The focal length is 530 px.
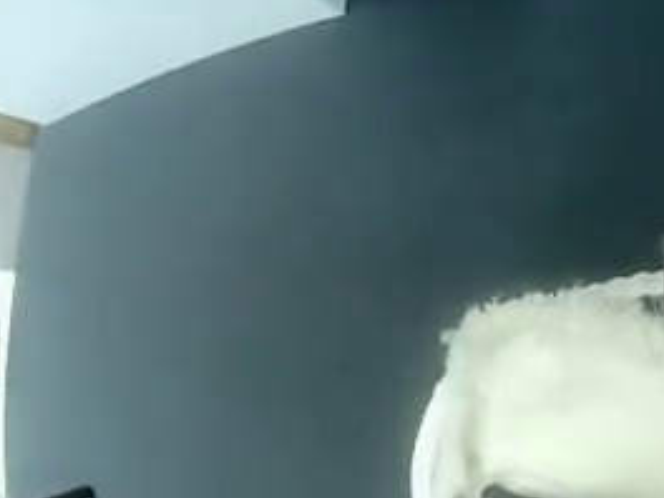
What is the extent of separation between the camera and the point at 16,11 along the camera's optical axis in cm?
23.3

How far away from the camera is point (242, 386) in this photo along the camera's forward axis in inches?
8.88

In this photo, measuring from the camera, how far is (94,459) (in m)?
0.296

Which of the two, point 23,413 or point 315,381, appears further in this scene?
point 23,413

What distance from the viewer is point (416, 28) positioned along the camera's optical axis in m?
0.204

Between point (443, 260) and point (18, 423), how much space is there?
39.8 centimetres

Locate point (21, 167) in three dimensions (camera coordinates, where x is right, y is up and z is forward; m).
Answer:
(-0.783, 0.231, 1.185)

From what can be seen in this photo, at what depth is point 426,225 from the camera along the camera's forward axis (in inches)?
7.33

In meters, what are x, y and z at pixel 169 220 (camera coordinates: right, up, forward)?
(-0.088, 0.017, 0.280)

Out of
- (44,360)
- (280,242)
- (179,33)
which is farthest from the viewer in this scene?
(44,360)

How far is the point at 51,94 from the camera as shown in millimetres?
365

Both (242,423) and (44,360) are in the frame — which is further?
(44,360)

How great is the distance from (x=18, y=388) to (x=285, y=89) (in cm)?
34.9

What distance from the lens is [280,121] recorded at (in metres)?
0.241

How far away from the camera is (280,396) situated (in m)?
0.212

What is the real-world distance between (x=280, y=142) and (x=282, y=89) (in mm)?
28

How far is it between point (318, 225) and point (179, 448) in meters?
0.133
